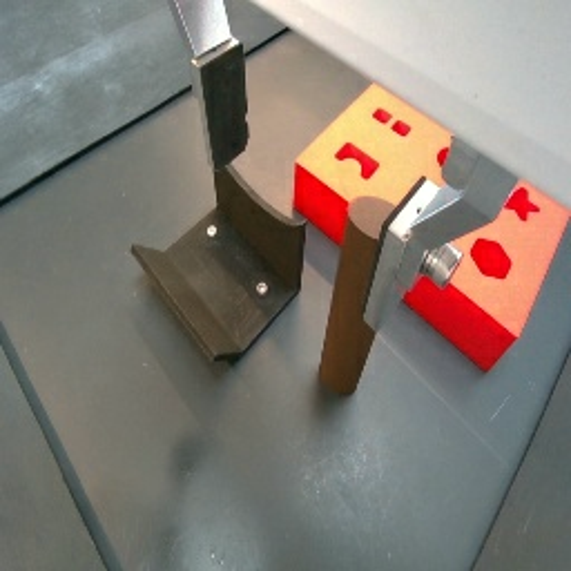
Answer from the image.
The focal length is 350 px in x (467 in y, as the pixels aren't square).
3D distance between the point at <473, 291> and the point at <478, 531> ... 13.8cm
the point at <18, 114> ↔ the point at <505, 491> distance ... 54.7cm
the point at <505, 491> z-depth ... 26.6cm
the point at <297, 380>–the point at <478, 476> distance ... 15.3cm
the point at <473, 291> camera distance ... 28.6cm
